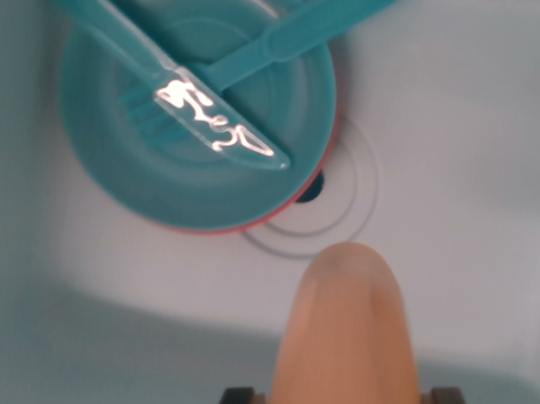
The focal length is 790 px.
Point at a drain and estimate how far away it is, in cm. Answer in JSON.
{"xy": [332, 212], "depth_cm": 29.2}
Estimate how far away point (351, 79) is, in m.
0.285
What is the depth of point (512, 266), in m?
0.288
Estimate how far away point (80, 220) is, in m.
0.298
